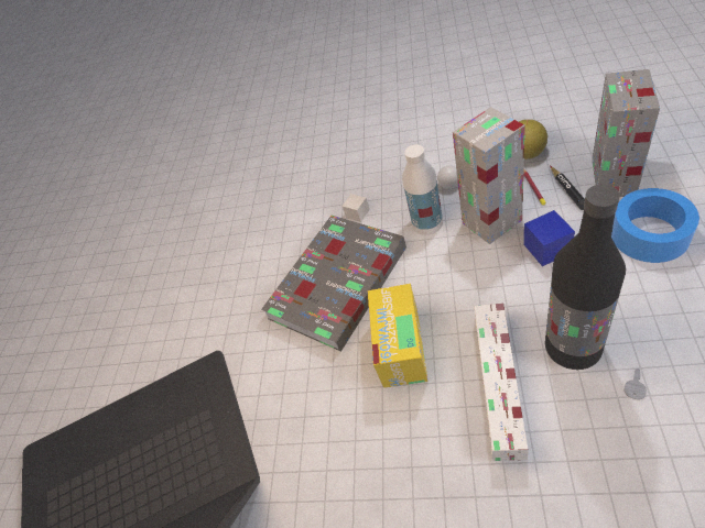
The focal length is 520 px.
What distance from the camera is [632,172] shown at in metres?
0.82

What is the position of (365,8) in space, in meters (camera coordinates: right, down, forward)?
(0.036, -0.736, 1.486)

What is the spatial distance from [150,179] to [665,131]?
3.545 ft

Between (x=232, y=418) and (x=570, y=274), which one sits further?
(x=232, y=418)

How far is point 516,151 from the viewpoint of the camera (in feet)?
2.48

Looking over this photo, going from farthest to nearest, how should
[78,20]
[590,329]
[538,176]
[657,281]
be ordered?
[78,20] → [538,176] → [657,281] → [590,329]

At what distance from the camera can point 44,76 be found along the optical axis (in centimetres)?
172.4

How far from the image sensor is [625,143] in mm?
782

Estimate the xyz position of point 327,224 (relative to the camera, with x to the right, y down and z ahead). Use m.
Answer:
(-0.045, -0.072, 0.946)

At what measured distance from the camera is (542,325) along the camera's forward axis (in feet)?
2.49

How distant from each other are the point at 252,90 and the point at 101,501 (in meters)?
1.01

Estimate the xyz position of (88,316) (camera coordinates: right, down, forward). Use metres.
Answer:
(-0.506, 0.100, 0.991)

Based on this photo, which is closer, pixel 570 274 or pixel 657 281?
pixel 570 274

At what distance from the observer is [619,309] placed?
0.75m

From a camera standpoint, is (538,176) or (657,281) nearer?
(657,281)

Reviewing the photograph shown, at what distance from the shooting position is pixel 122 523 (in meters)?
0.71

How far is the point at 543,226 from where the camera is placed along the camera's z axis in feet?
2.63

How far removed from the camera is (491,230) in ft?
2.78

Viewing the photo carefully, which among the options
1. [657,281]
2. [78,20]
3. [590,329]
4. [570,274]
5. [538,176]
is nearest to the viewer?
[570,274]

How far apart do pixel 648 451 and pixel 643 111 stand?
0.46 m

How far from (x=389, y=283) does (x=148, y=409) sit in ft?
1.43

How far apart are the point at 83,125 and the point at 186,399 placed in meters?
1.01

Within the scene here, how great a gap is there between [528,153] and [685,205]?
268 millimetres
